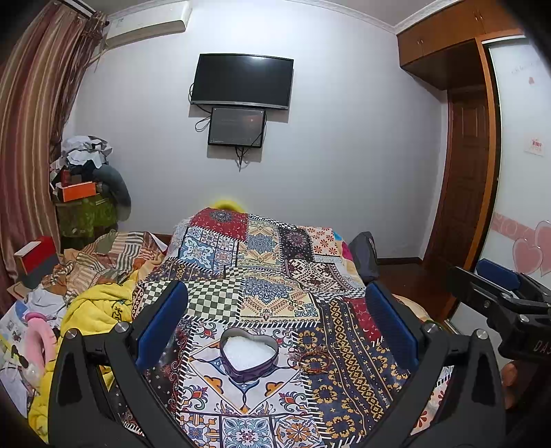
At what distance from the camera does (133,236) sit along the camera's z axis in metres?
0.973

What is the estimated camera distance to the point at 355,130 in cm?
154.9

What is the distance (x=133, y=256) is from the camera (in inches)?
34.92

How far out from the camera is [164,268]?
591 mm

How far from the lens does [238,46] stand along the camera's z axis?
1.233m

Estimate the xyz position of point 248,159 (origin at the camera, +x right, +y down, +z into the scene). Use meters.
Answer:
(-0.212, -0.474, 1.535)

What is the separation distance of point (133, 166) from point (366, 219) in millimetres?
2085

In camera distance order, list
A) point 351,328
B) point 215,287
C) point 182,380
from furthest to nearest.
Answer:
point 215,287
point 351,328
point 182,380

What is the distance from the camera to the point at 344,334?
39.1 cm

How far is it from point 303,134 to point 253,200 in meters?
0.643

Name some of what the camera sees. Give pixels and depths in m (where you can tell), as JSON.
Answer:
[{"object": "patchwork cloth", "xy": [262, 276]}, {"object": "heart-shaped purple box", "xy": [248, 355], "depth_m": 0.299}, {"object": "yellow blanket", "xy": [92, 309]}, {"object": "thin beaded bracelet", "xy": [313, 358]}, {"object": "red box", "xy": [34, 257]}]

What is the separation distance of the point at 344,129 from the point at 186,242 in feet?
4.800

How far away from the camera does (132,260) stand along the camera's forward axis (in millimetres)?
845

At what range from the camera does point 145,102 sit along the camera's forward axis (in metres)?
1.269

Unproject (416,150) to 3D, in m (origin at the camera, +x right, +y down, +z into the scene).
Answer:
(1.370, -0.698, 1.658)

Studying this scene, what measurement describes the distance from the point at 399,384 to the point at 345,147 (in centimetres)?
165.1

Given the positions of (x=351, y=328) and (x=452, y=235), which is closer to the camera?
(x=351, y=328)

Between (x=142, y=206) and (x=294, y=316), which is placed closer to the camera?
(x=294, y=316)
